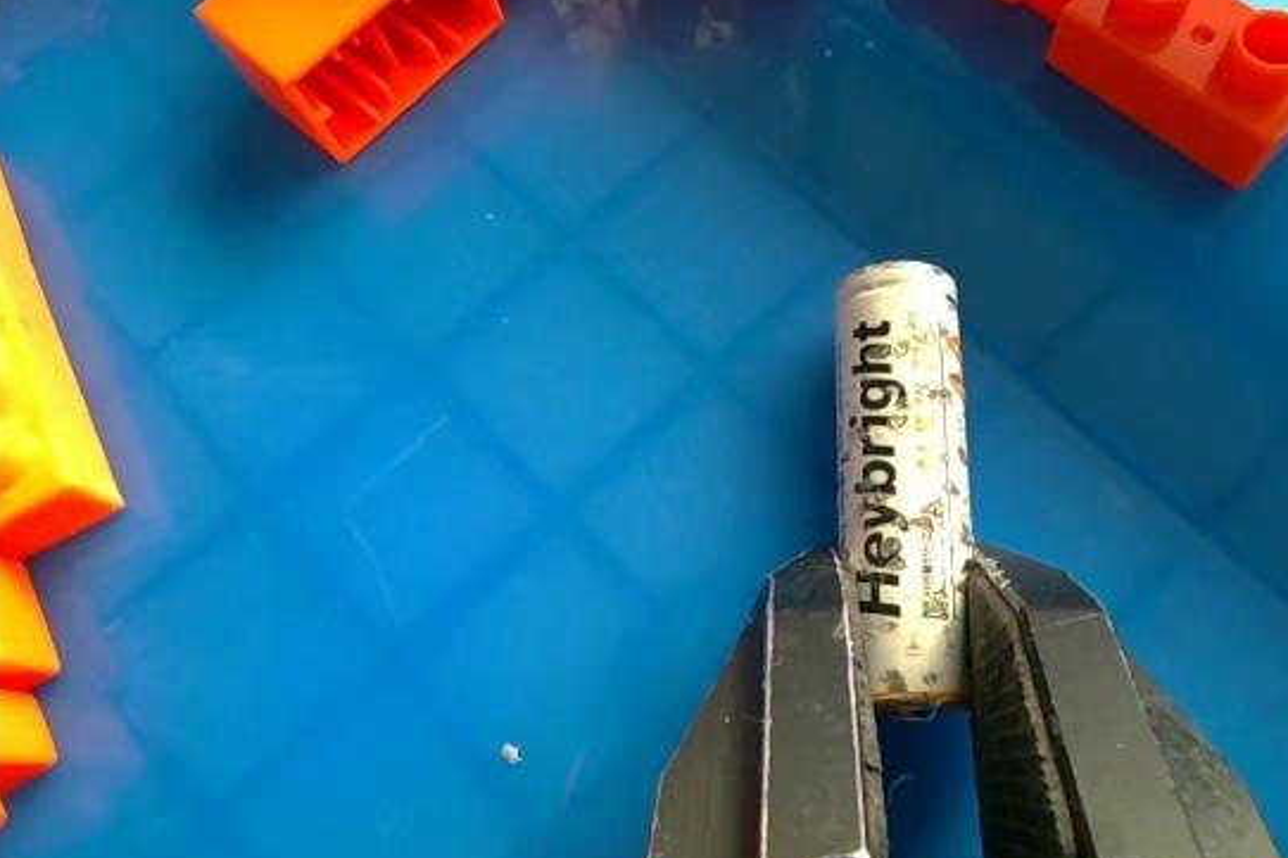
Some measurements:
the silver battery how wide About 13 mm, judging by the image.
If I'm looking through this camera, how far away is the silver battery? Roughly 97 mm from the viewpoint.
